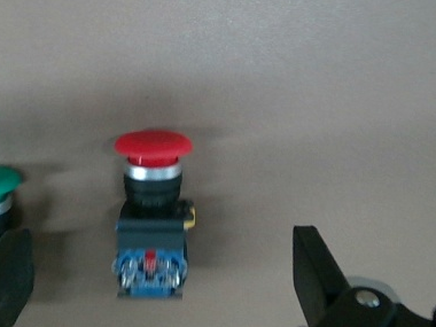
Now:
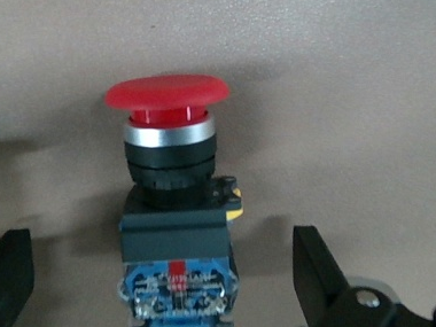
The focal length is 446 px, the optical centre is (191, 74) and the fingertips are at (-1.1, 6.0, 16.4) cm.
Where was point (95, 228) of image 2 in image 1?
[98, 226]
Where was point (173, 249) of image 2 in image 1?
[149, 243]
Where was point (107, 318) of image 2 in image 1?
[102, 285]
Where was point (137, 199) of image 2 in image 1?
[128, 210]
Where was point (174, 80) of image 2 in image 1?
[158, 138]
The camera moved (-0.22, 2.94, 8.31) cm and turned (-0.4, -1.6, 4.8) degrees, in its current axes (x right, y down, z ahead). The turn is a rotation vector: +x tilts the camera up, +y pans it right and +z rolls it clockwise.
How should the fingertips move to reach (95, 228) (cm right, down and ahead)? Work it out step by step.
In image 1: (98, 226)
Lens distortion: small
Corrected for the turn = (98, 226) rotated by (0.4, 1.6, -4.8) degrees = (124, 228)
Disparity in x = 124 - 95 = 29 px
Pixels from centre = 124 - 191 = -67 px
Depth = (focal length * move right - pixels from centre * move ahead) / disparity = (446 * (-0.22) - (-67) * 8.31) / 29 = (-98.12 - (-556.77)) / 29 = 458.65 / 29 = 15.8 cm
Right of the camera = (x - centre x) * depth / focal length = (95 - 191) * 15.8 / 446 = -3.4 cm
Down from the camera = (y - centre y) * depth / focal length = (228 - 74) * 15.8 / 446 = 5.5 cm
Offset = (right, down, depth) - fingertips = (-3.4, 5.5, 15.8) - (-1.1, 6.0, 16.4) = (-2.3, -0.5, -0.6) cm
If I closed now, would that point be between the fingertips? maybe
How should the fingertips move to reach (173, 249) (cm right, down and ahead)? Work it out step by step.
In image 1: (149, 243)
Lens distortion: small
Corrected for the turn = (149, 243) rotated by (0.4, 1.6, -4.8) degrees = (176, 242)
Disparity in y = 242 - 249 = -7 px, too small to triangulate
Estimated depth: about 13.9 cm
Right of the camera = (x - centre x) * depth / focal length = (173 - 191) * 13.9 / 446 = -0.6 cm
Down from the camera = (y - centre y) * depth / focal length = (249 - 74) * 13.9 / 446 = 5.5 cm
Offset = (right, down, depth) - fingertips = (-0.6, 5.5, 13.9) - (-1.1, 6.0, 16.4) = (0.5, -0.5, -2.5) cm
If I closed now, would that point be between the fingertips? yes
